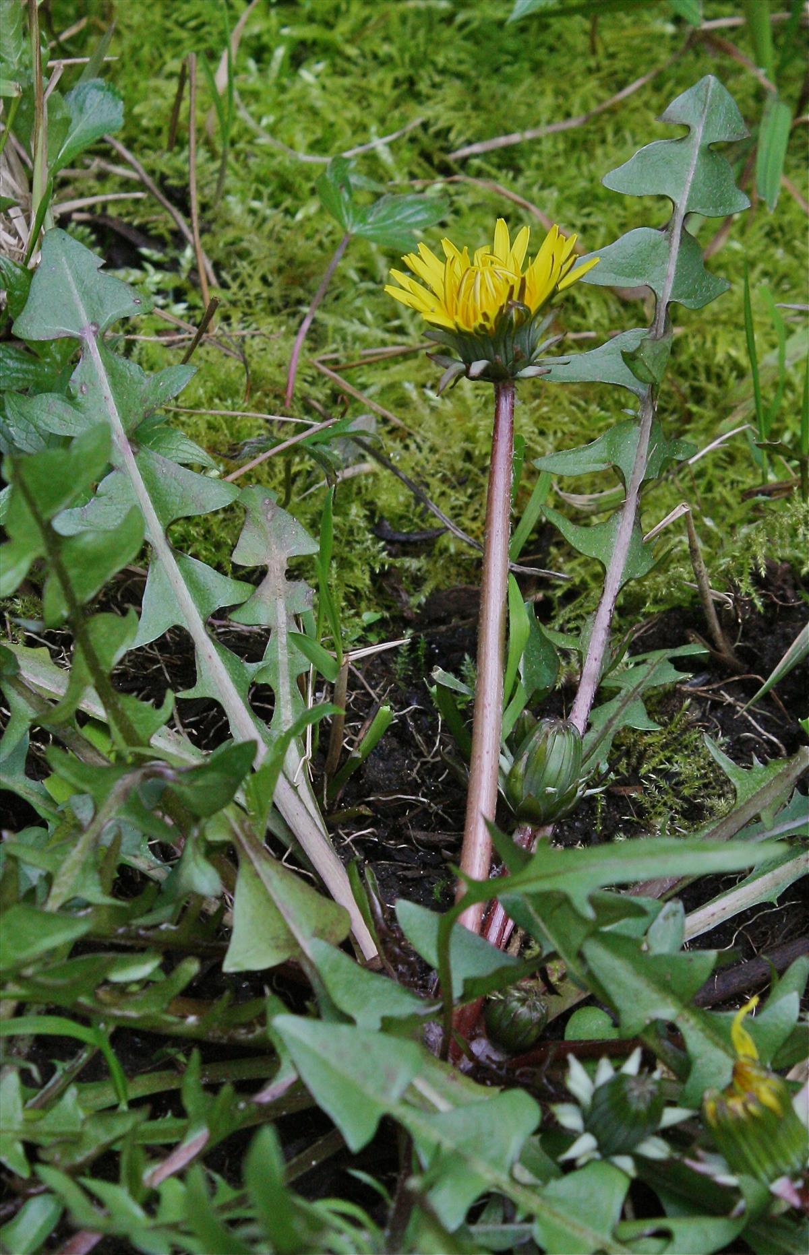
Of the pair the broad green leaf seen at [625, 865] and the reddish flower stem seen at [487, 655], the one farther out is the reddish flower stem.
